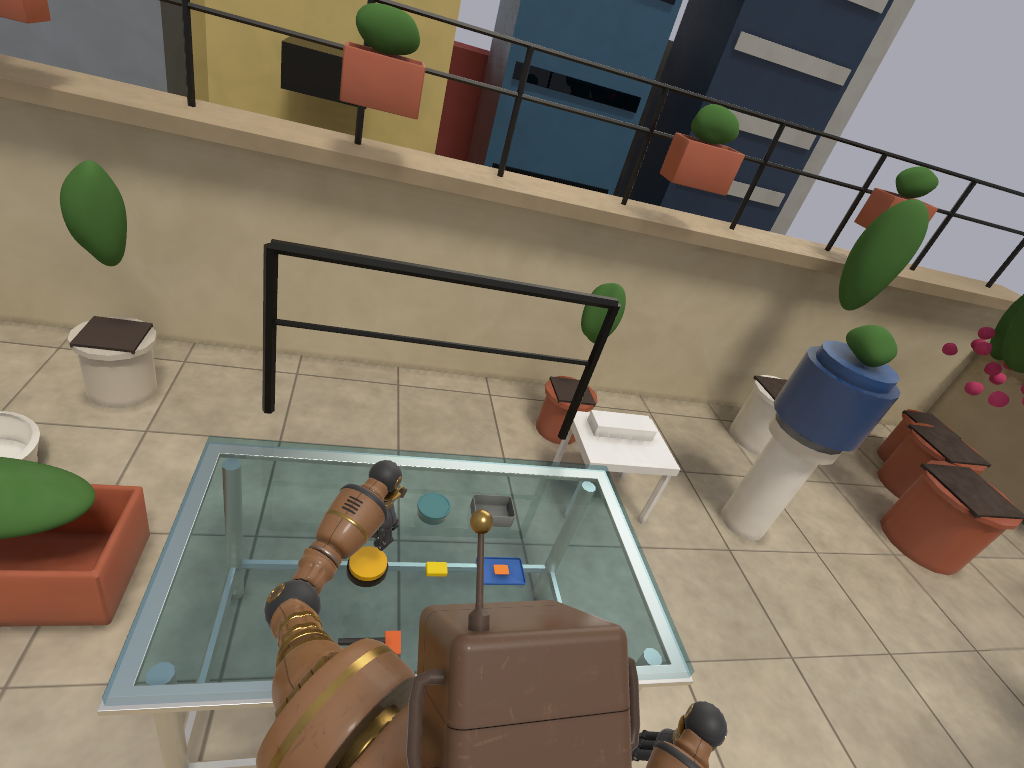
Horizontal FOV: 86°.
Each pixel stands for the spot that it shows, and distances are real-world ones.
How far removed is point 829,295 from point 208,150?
12.908 ft

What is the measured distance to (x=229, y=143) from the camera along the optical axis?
257.0 centimetres

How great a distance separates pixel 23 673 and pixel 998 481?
5.843 metres

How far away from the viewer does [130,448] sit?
2529 millimetres

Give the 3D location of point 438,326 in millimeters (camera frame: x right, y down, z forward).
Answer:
(-467, -365, 3474)

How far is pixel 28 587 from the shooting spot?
5.661 ft

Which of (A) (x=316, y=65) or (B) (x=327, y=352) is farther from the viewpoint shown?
(A) (x=316, y=65)

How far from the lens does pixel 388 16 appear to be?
2.312 meters

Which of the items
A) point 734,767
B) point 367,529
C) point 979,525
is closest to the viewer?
point 367,529

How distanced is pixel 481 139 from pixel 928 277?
440.1 cm

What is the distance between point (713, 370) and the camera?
408.6 centimetres

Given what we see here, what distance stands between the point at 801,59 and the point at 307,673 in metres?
6.702

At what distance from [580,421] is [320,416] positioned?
1.430m

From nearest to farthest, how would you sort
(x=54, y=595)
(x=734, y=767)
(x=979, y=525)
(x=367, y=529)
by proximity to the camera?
(x=367, y=529) < (x=54, y=595) < (x=734, y=767) < (x=979, y=525)

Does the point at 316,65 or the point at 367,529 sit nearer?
the point at 367,529

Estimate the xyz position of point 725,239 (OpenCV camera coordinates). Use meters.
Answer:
(1.292, -0.875, 3.312)

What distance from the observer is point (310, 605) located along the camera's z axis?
39.88 inches

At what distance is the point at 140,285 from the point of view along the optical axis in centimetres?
301.0

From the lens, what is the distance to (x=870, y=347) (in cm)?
245.3

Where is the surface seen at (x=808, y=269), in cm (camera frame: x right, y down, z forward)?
(199.9, -77.2, 368.9)

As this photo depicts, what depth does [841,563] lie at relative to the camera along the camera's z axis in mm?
3157

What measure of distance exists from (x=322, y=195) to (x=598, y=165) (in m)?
3.868
